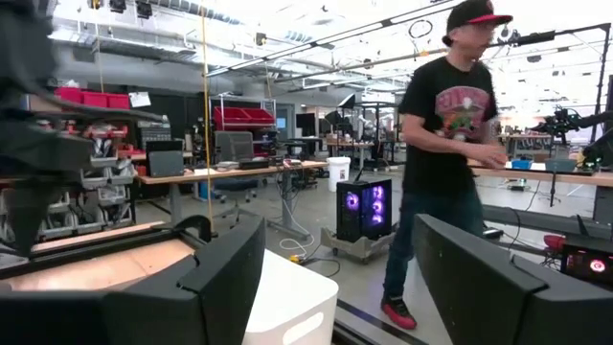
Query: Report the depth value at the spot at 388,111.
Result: ~4.86 m.
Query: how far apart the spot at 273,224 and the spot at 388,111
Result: ~2.84 m.
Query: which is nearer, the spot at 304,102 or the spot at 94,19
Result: The spot at 94,19.
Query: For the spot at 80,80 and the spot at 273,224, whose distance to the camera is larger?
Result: The spot at 80,80.
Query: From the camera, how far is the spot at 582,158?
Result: ~1.59 m.
